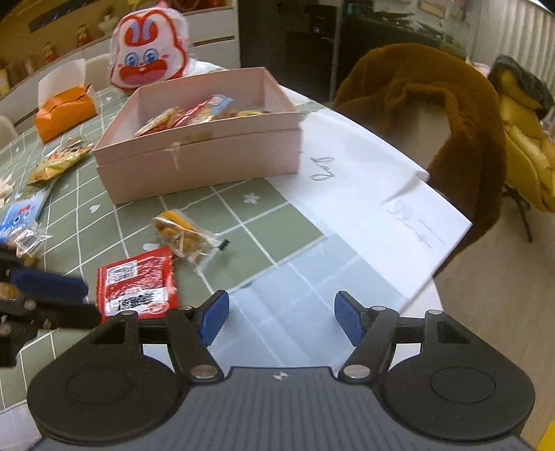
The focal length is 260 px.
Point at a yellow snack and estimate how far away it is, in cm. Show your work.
Pixel: (180, 235)
Opposite edges: (176, 255), (195, 223)
Span in the image = √((195 - 176)² + (255 - 223)²) = 37 px
Actual span ≈ 2.9 cm
Depth = focal length × actual span / span in the image = 260 × 2.9 / 37 = 20.4 cm
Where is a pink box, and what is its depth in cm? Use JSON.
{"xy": [199, 139], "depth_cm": 20.8}
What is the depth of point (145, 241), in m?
0.20
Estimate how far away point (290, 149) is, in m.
0.24
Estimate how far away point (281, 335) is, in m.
0.16
